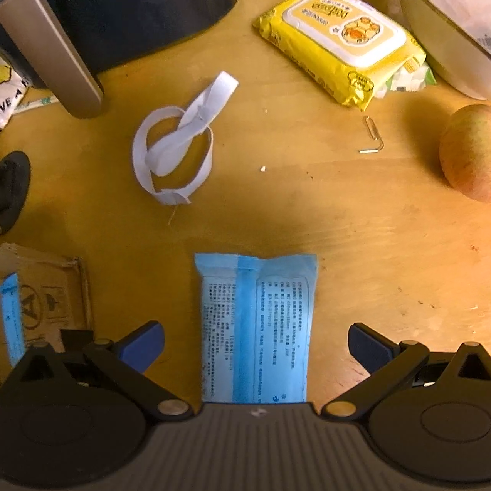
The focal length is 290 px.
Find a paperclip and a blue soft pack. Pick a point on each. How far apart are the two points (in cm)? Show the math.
Paperclip: at (372, 128), depth ~ 19.9 cm
Blue soft pack: at (256, 302), depth ~ 17.0 cm
Offset across the image ~ 15.7 cm
Depth offset = 19.9 - 17.0 = 2.9 cm
Total distance = sqrt(offset across the image**2 + depth offset**2) = sqrt(15.7**2 + 2.9**2) = 16.0 cm
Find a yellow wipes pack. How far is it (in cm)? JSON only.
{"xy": [346, 45], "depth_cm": 16.2}
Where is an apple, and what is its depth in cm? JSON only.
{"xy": [485, 153], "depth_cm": 13.5}
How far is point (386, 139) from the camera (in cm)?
19.9
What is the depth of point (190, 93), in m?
0.204
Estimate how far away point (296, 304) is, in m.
0.171
